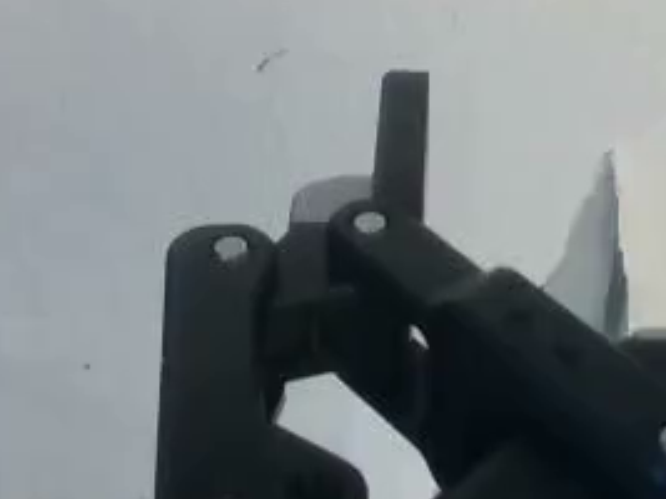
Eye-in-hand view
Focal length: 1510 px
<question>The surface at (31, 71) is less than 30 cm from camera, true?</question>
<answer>no</answer>
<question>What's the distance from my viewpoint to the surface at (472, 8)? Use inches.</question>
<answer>24.5 in</answer>
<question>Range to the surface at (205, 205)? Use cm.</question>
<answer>70.8 cm</answer>
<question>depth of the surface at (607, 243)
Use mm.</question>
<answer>700 mm</answer>
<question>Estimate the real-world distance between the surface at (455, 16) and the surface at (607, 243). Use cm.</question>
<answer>14.2 cm</answer>
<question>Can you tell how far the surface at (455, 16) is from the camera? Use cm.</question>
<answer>62.5 cm</answer>
